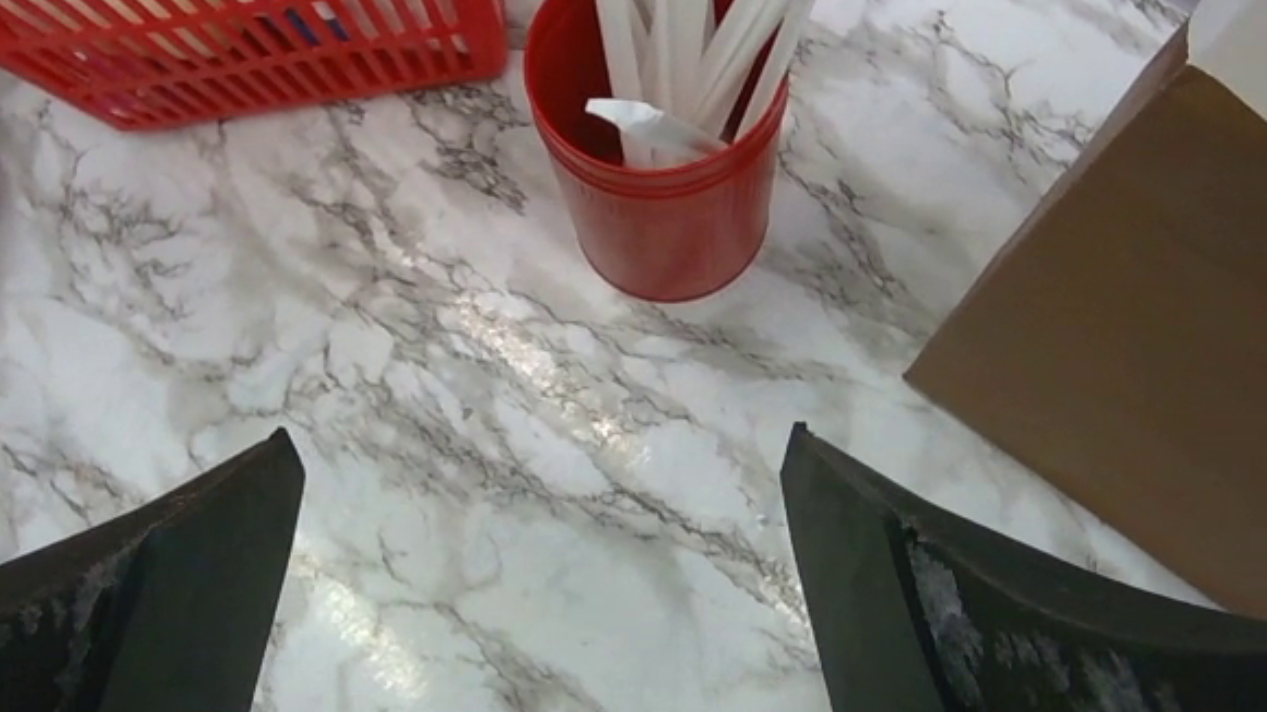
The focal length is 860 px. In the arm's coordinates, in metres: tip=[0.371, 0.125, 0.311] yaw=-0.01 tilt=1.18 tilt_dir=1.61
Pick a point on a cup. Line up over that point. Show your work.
Cup: pixel (667, 234)
Spot straight below the gripper: (641, 563)
Error right in the image: about 0.023 m
Error up in the image: about 0.134 m
Image right, in the arm's axes = (cos(yaw), sin(yaw)) = (cos(-0.01), sin(-0.01)) = (1.000, -0.010)
Image up, in the arm's axes = (-sin(yaw), cos(yaw)) = (0.010, 1.000)
Move = error right * image right + error up * image up = 0.023 * (1.000, -0.010) + 0.134 * (0.010, 1.000) = (0.024, 0.134) m
Goal = tip + move = (0.371, 0.125) + (0.024, 0.134) = (0.395, 0.259) m
Length of the move = sqrt(0.024^2 + 0.134^2) = 0.136 m
Lined up to begin with (within 0.02 m)? 0.136 >= 0.02, so no
